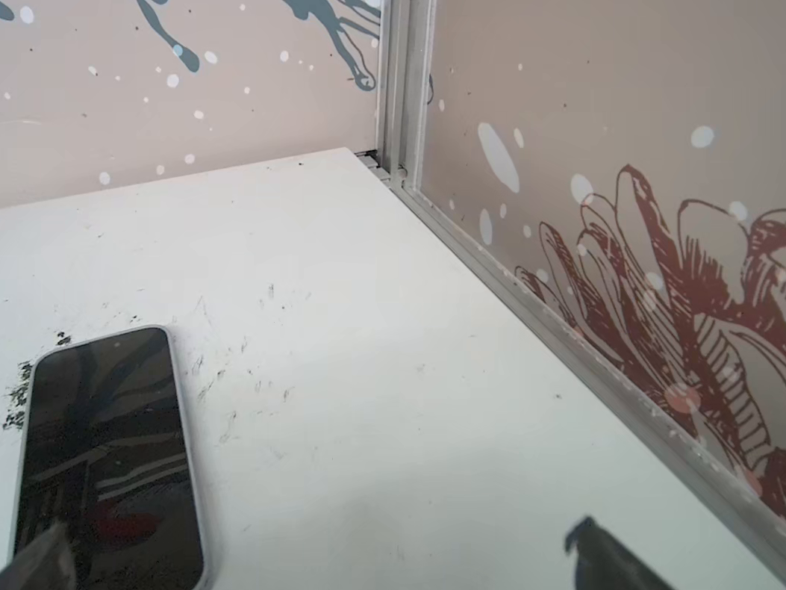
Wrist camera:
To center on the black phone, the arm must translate left.
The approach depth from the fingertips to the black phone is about 10 cm.
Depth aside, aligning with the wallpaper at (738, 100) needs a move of 19 cm right and 5 cm up.
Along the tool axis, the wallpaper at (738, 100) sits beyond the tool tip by 18 cm.
